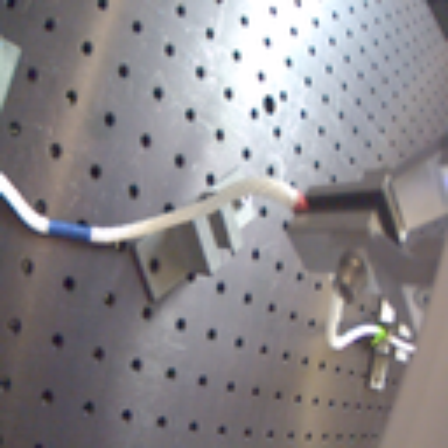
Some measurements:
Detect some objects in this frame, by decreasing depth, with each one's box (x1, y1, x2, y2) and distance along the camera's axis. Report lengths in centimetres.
- small metal clamp: [368, 298, 396, 392]; 35.9 cm
- gray metal bracket: [133, 172, 256, 301]; 22.1 cm

